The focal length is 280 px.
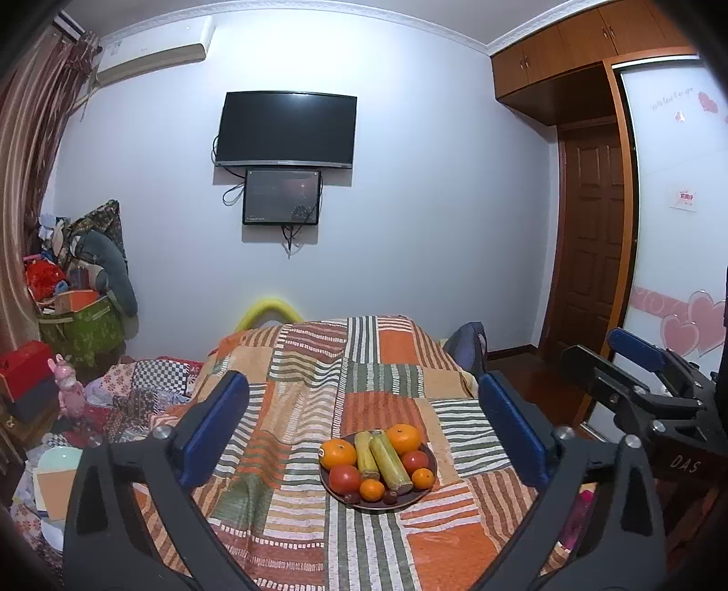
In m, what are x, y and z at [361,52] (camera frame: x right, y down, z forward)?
(-0.027, -1.478, 1.243)

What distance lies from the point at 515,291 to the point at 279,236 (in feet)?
5.731

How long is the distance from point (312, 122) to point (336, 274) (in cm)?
85.2

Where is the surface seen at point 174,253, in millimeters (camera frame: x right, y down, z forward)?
(-1051, -217, 1269)

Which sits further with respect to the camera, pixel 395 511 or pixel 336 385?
pixel 336 385

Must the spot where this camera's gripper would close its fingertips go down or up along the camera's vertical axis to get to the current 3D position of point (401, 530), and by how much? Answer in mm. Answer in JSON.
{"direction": "down", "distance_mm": 283}

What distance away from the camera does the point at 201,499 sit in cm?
28.4

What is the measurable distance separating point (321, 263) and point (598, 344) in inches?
79.52

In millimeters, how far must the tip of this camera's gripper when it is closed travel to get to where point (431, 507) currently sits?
348

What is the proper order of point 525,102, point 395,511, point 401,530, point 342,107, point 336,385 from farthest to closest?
1. point 525,102
2. point 342,107
3. point 336,385
4. point 395,511
5. point 401,530

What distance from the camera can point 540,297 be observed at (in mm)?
2071

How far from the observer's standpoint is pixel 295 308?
60.59 inches

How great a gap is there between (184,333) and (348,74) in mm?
1803

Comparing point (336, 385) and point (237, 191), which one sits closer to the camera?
point (336, 385)

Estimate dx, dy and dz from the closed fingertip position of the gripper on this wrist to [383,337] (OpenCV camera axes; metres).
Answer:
(0.057, 0.105, 0.745)

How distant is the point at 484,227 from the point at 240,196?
5.054 ft

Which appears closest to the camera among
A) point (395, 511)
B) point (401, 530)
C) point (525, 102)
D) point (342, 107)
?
point (401, 530)

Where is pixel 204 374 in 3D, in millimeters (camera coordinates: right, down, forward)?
(-474, 238, 699)

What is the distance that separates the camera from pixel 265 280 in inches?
57.34

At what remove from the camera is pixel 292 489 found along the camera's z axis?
0.351 m

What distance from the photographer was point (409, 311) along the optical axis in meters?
1.738

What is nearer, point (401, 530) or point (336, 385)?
point (401, 530)

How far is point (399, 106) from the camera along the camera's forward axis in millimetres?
1401

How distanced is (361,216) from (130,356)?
172.4cm

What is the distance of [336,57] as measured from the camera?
122.3 centimetres

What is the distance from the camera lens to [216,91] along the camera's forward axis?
1.100 meters

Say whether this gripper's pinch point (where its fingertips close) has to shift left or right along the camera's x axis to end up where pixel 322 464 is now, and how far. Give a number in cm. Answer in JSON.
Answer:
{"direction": "left", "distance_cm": 6.9}
